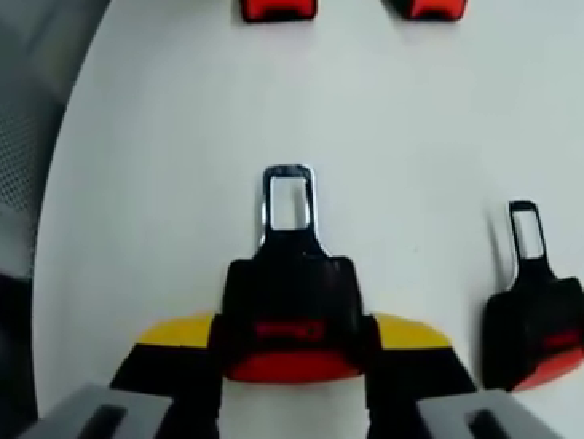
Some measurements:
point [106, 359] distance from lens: 12.5 centimeters
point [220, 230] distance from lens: 14.7 centimeters
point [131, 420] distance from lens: 5.4 centimeters
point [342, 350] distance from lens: 10.7 centimeters
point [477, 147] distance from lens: 16.2 centimeters
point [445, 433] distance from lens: 5.3 centimeters
